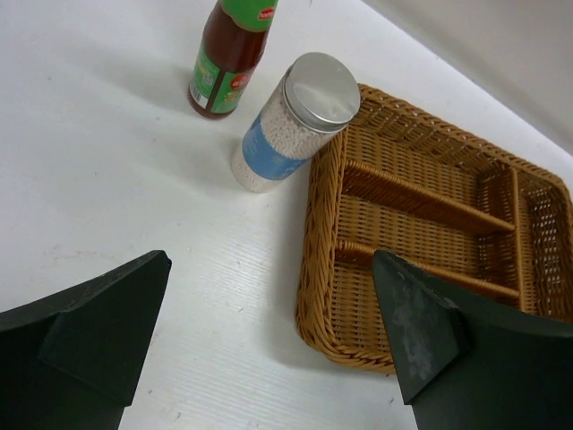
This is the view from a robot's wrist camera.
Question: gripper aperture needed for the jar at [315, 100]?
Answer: 0.053 metres or so.

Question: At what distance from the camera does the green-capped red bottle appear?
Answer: Estimated at 0.256 metres.

